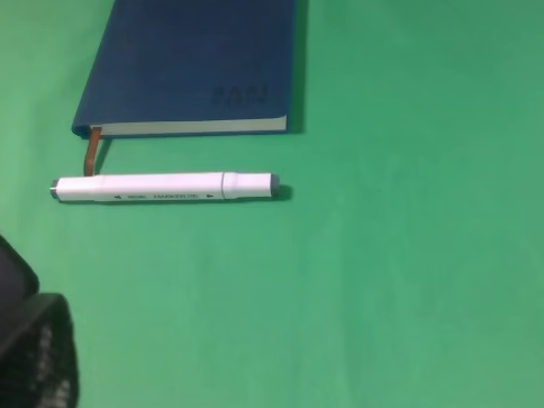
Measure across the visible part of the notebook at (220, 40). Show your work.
True size ≈ 15.8 cm
Edge pixels: (100, 44), (293, 38)
Size in pixels = √((293 - 100)² + (44 - 38)²) = 193 px
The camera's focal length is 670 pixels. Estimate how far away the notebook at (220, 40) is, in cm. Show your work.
Depth = focal length × true size / size in pixels = 670 × 15.8 / 193 = 54.8 cm
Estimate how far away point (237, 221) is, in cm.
44.2
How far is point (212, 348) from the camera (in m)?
0.39
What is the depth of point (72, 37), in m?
0.59
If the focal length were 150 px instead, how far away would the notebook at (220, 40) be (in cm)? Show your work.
Depth = focal length × true size / size in pixels = 150 × 15.8 / 193 = 12.3 cm
